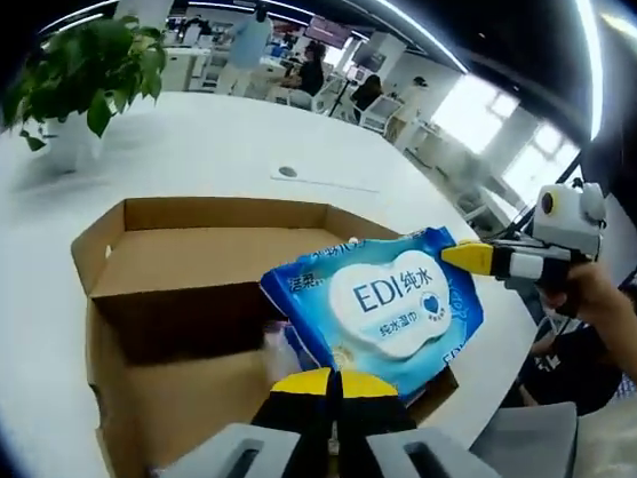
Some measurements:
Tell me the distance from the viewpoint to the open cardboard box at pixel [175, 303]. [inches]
Roughly 6.1 inches from the viewpoint.

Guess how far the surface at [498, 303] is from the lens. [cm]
48.9 centimetres, roughly.

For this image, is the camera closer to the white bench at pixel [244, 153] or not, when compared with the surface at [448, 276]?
nope

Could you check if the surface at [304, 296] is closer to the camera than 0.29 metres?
yep

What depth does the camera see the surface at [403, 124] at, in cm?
The surface at [403, 124] sits about 313.1 centimetres away.

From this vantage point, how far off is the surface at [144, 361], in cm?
It's 16.2 centimetres away.

